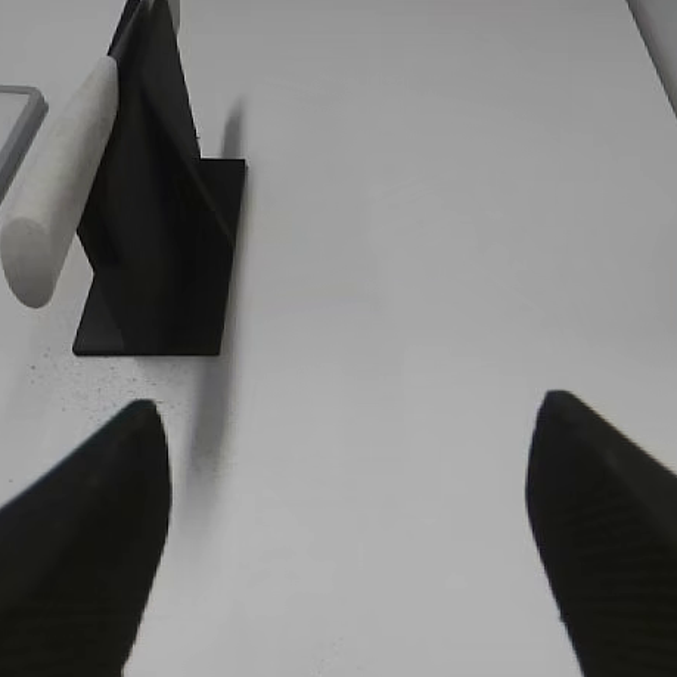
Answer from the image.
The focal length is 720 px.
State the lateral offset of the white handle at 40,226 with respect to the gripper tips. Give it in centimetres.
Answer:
Just about 10 centimetres left.
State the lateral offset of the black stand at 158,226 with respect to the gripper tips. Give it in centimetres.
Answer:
Just about 10 centimetres left.
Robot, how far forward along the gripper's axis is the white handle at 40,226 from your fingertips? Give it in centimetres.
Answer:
Something like 14 centimetres.
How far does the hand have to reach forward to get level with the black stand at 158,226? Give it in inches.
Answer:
Roughly 10 inches.
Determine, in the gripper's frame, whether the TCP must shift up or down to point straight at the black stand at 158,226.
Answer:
Move the gripper down.
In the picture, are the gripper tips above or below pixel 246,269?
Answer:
In the picture, the gripper tips are below pixel 246,269.
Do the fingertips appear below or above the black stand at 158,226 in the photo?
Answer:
In the photo, the fingertips are below the black stand at 158,226.
